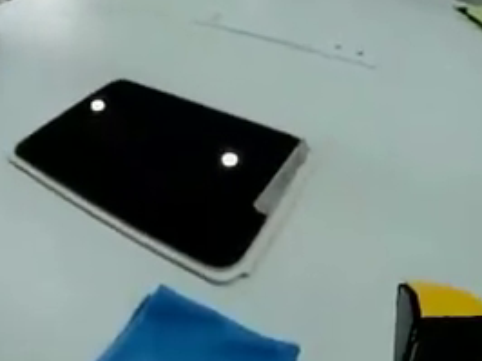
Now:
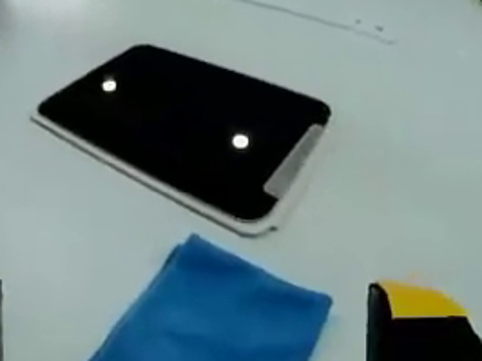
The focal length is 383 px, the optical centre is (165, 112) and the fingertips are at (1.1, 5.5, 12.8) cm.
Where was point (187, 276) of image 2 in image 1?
[155, 327]
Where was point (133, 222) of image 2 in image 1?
[104, 270]
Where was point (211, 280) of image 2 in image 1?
[179, 330]
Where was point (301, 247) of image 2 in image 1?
[273, 291]
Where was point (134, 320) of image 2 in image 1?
out of view
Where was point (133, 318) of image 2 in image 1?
out of view
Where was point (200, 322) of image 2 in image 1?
out of view
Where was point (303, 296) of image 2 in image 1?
[270, 346]
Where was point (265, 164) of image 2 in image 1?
[236, 206]
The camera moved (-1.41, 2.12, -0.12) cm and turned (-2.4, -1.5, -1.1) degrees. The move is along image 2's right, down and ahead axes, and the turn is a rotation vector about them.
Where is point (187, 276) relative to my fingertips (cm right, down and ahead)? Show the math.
Match in image 1: (155, 327)
Lens distortion: too large to triangulate
Depth ≈ 19.7 cm
Right of the camera ≈ 1.2 cm
Down from the camera ≈ 9.0 cm
Offset = (right, down, depth) − fingertips = (1.2, 9.0, 19.7) − (1.1, 5.5, 12.8) = (0.1, 3.5, 6.9) cm
Would closing now pinch that exact spot? no
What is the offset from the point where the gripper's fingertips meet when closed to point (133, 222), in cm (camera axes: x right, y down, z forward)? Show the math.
Match in image 1: (104, 270)
Lens distortion: too large to triangulate
Depth ≈ 24.6 cm
Right of the camera ≈ -2.2 cm
Down from the camera ≈ 7.3 cm
Offset = (right, down, depth) − fingertips = (-2.2, 7.3, 24.6) − (1.1, 5.5, 12.8) = (-3.3, 1.8, 11.8) cm
Would closing now pinch that exact spot? no
